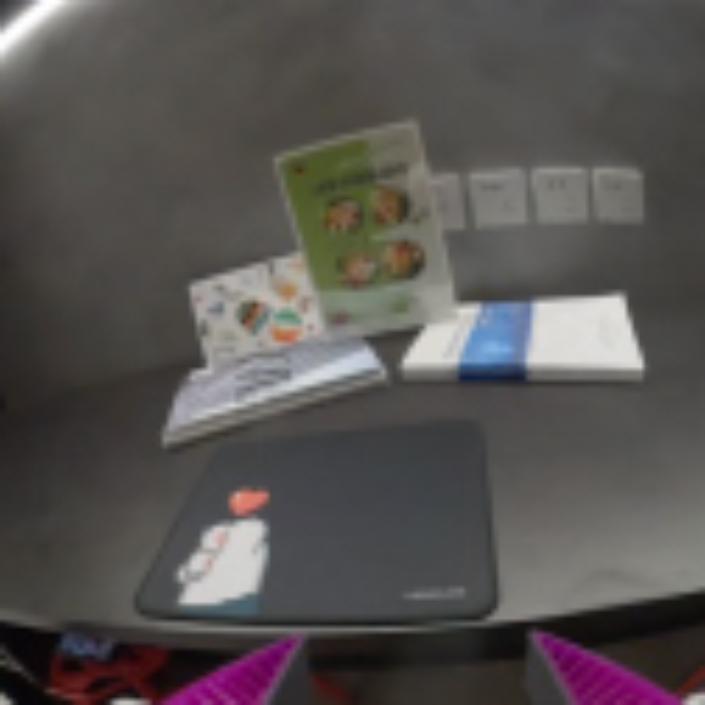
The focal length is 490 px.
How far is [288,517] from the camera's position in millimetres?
410

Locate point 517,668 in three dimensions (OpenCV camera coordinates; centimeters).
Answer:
(45.5, 87.6, 111.0)

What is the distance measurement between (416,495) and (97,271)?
0.79 m

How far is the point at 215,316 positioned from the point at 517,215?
0.52 metres

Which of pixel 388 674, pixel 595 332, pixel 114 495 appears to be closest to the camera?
pixel 114 495

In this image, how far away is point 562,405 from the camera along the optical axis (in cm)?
49.2

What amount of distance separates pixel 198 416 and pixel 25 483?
324 mm

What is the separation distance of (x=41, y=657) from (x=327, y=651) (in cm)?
106.4

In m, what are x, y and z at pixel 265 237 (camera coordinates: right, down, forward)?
(-0.148, -0.198, 0.810)

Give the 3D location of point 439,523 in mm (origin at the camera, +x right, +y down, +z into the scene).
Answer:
(67, 132, 361)

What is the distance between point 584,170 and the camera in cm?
69.0

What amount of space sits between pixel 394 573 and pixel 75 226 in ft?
2.91

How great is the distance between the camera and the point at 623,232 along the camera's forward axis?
715mm

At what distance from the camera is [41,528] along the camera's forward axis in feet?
1.58

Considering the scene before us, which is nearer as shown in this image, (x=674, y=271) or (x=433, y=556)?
(x=433, y=556)

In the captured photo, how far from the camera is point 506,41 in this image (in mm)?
631

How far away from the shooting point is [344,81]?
69.4 cm

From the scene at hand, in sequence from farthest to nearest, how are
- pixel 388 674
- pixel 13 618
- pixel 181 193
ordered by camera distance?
pixel 388 674 → pixel 181 193 → pixel 13 618

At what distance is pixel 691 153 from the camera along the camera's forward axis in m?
0.64

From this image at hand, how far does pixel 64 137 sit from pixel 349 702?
5.158 feet

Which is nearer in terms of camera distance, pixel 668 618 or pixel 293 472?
pixel 668 618

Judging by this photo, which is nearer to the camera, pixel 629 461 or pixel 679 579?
pixel 679 579

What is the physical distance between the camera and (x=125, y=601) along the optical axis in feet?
1.15
